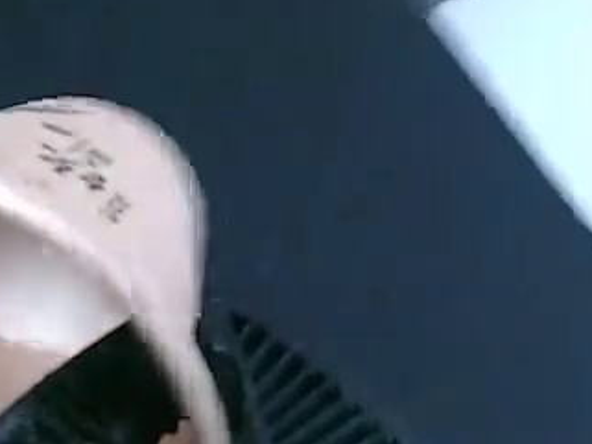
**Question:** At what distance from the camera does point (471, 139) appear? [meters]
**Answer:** roughly 0.410 meters

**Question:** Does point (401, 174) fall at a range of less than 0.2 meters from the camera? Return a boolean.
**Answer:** false

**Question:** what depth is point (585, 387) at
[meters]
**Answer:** roughly 0.427 meters

